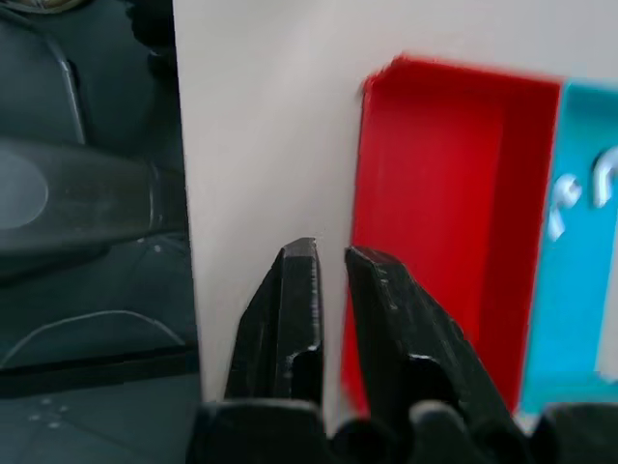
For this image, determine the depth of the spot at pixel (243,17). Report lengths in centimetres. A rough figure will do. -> Looks like 16 cm.
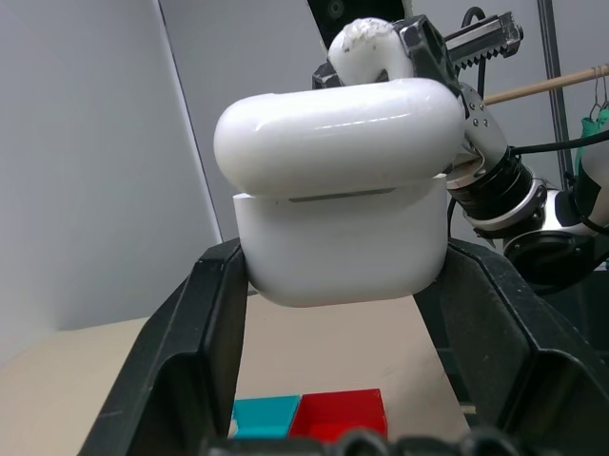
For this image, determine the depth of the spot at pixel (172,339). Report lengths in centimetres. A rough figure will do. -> Looks like 6 cm.
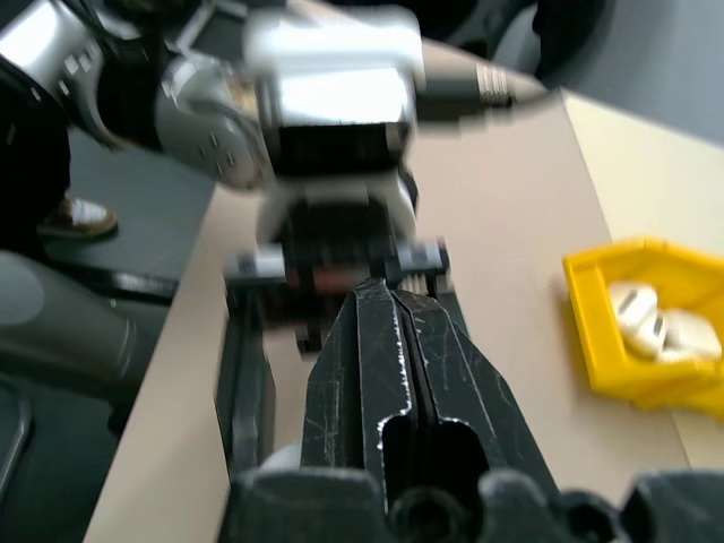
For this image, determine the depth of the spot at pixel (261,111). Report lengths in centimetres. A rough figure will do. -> Looks like 11 cm.
